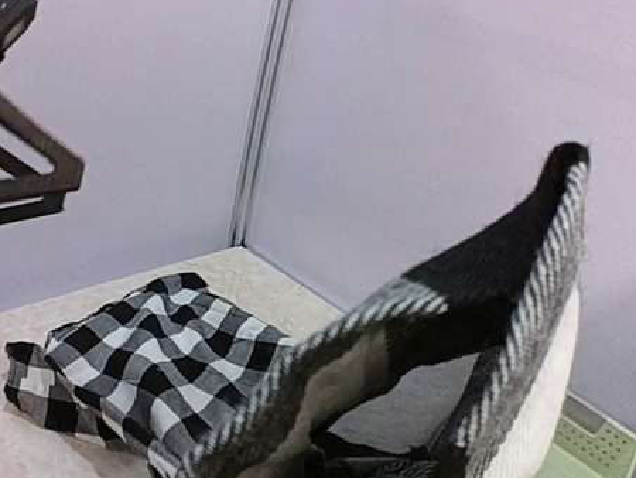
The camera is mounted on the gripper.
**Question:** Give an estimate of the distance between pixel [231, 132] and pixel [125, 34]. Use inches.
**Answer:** approximately 11.7 in

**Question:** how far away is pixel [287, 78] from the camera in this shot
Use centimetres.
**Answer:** approximately 86.1 cm

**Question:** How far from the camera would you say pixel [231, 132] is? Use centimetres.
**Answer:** approximately 88.8 cm

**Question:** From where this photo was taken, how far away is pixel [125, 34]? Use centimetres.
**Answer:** approximately 63.6 cm

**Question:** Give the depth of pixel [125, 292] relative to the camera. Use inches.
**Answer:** approximately 29.1 in

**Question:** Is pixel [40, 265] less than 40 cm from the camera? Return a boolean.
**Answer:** false

